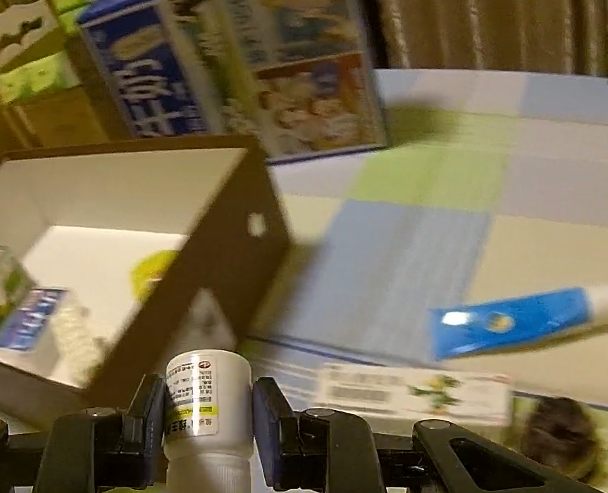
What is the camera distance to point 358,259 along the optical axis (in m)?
0.454

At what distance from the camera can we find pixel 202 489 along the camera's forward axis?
0.111 metres

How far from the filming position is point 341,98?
52.8 cm

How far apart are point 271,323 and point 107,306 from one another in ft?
0.563

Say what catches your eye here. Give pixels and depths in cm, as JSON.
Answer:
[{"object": "checked tablecloth", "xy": [527, 171], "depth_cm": 48.7}, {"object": "flat medicine box", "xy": [414, 393], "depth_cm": 31.9}, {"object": "blue tube", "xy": [527, 321], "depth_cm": 35.0}, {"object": "small white pill bottle", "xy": [208, 404], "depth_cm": 12.0}]

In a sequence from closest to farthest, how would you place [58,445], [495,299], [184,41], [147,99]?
1. [58,445]
2. [495,299]
3. [184,41]
4. [147,99]

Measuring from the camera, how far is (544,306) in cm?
35.1

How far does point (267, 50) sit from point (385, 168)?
0.170 meters

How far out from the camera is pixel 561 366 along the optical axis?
331mm

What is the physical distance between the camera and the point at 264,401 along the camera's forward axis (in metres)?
0.117

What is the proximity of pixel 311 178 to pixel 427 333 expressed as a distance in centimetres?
23.7

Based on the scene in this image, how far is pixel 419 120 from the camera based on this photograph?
0.597m

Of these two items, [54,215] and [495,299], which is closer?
[495,299]

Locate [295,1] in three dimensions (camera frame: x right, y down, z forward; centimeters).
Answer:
(-0.1, -22.9, 45.7)

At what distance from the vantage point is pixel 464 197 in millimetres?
480

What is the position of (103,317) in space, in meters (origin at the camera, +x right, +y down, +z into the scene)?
(-0.187, 0.067, 0.469)

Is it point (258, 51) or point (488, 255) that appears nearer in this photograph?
point (488, 255)

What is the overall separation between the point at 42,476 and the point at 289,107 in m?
0.506
